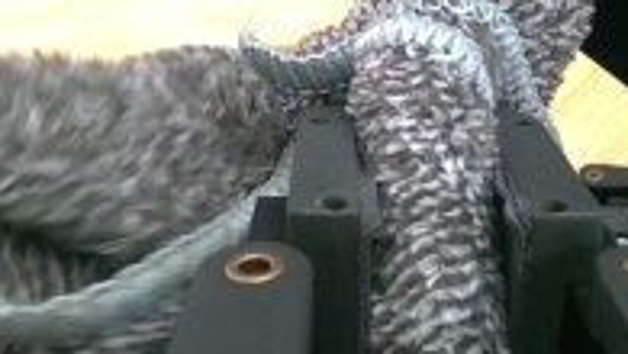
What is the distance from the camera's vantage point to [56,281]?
0.115 metres

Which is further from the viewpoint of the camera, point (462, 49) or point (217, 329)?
point (462, 49)

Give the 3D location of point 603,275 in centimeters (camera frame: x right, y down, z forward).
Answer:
(3.1, 1.1, 7.3)

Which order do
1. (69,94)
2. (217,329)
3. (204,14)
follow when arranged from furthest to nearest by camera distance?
(204,14)
(69,94)
(217,329)

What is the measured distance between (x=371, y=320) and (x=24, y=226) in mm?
60

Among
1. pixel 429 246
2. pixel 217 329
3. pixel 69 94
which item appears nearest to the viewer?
pixel 217 329

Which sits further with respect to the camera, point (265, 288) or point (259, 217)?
point (259, 217)

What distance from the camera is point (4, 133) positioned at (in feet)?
0.374

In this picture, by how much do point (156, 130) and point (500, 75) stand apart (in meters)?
0.062

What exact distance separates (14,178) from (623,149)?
0.350m

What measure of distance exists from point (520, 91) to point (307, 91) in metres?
0.037

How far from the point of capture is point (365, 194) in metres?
0.090

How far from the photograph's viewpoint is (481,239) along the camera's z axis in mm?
91

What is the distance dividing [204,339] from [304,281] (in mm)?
13

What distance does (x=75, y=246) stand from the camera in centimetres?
11.8

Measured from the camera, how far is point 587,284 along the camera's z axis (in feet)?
0.265

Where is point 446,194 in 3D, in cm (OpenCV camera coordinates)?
(1.8, 0.2, 9.2)

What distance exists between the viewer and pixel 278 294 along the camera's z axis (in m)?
0.073

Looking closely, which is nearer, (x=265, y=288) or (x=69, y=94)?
(x=265, y=288)

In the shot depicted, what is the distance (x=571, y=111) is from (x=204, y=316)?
1.181 ft

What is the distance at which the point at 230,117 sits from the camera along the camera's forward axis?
0.134 meters

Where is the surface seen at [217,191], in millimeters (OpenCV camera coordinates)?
(-17, 3, 130)

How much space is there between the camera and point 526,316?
84mm
